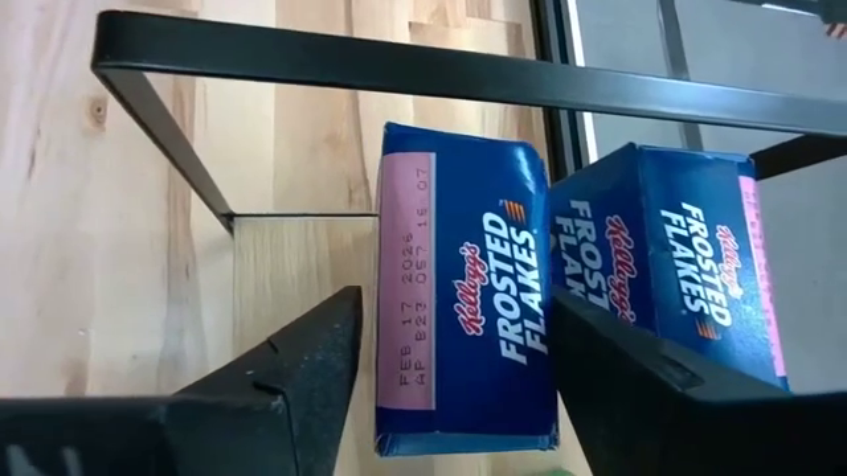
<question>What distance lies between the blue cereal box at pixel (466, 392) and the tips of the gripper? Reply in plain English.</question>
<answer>Measured from the fingertips, the blue cereal box at pixel (466, 392) is 2.5 cm away.</answer>
